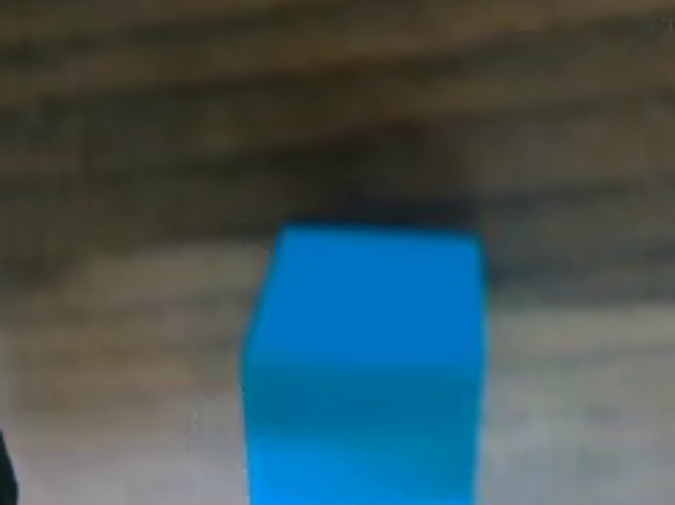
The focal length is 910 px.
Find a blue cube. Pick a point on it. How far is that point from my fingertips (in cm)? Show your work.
Where the fingertips would meet: at (451, 463), depth ≈ 9.9 cm
Blue cube: at (362, 353), depth ≈ 9.8 cm
Ahead = object depth - fingertip depth = 9.8 - 9.9 = -0.1 cm
Right of the fingertips ≈ -1.0 cm
Down from the fingertips ≈ -1.2 cm
Straight-line distance = √(ahead² + right² + down²) = √((-0.1)² + (-1.0)² + (-1.2)²) = 1.6 cm
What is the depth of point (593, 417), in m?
0.13
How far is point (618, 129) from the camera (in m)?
0.11
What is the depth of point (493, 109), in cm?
10.9
